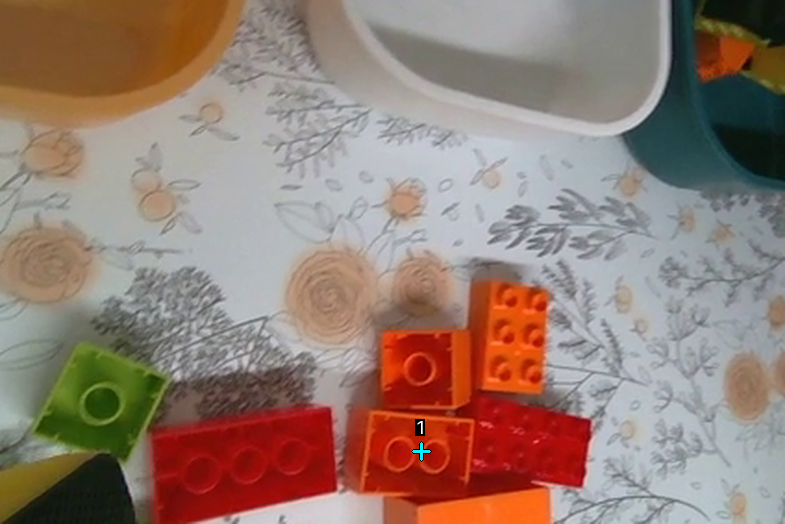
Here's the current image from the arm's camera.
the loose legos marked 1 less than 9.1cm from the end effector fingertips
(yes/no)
no

